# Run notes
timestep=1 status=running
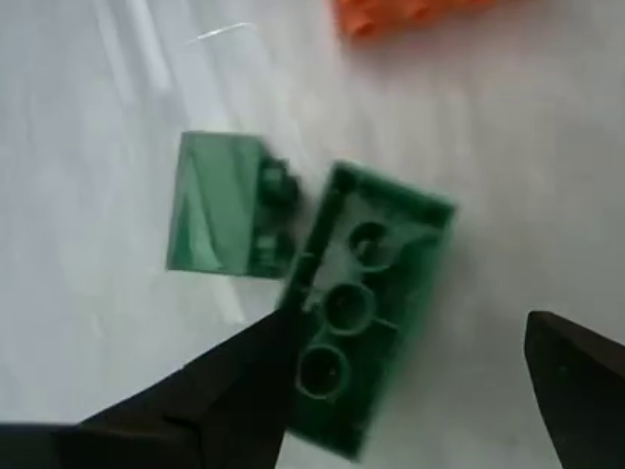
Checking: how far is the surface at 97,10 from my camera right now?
Roughly 6.3 in.

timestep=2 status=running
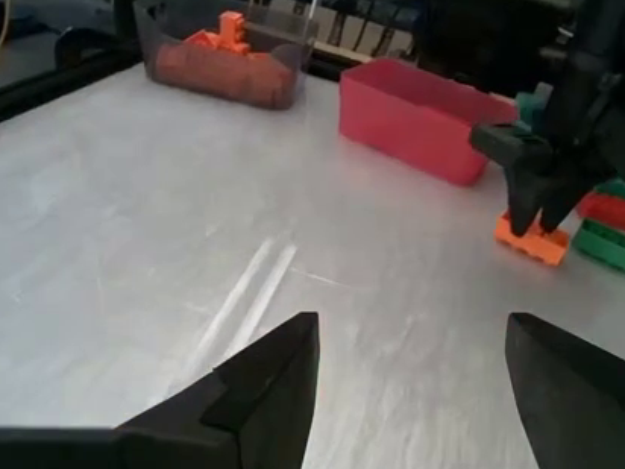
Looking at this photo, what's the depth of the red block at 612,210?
Roughly 19.7 in.

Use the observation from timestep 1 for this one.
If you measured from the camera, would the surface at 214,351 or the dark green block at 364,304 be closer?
The surface at 214,351.

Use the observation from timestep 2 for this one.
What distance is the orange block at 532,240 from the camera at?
Roughly 16.6 in.

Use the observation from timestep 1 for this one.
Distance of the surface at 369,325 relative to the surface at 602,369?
Roughly 2.1 in.

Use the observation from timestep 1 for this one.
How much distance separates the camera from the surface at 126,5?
Roughly 6.2 in.

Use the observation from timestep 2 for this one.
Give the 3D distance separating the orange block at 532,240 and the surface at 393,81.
Roughly 12.8 in.

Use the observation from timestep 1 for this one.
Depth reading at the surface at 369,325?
Roughly 4.5 in.

